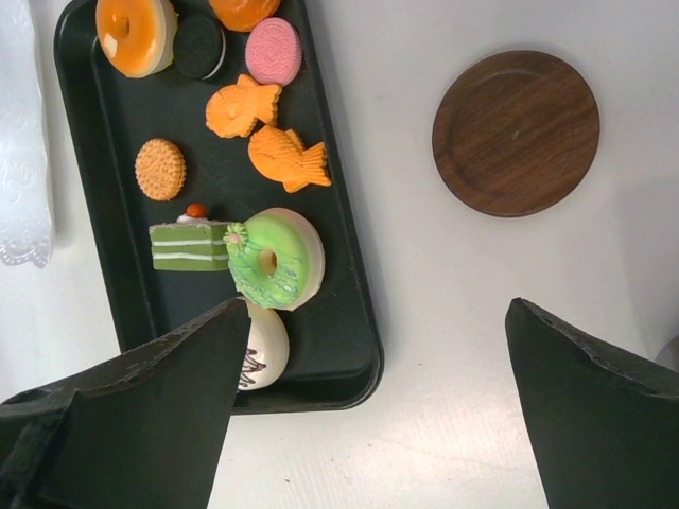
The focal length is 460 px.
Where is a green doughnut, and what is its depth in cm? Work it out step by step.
Pixel: (277, 259)
Edges: (260, 213), (294, 308)
Apparent size = √((294 - 260)² + (308 - 213)²) = 101 px
True size ≈ 6.5 cm
Depth = focal length · true size / apparent size = 460 · 6.5 / 101 = 29.6 cm
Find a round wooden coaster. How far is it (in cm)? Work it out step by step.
Pixel: (518, 121)
Edges: (433, 134), (598, 134)
Apparent size = 598 - 433 = 165 px
True size ≈ 8.8 cm
Depth = focal length · true size / apparent size = 460 · 8.8 / 165 = 24.5 cm
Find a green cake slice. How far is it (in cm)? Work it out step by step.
Pixel: (186, 243)
Edges: (188, 222), (188, 270)
Apparent size = 270 - 222 = 48 px
True size ≈ 3.5 cm
Depth = focal length · true size / apparent size = 460 · 3.5 / 48 = 33.5 cm
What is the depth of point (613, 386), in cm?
8.1
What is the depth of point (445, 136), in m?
0.263
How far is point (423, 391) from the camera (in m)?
0.293
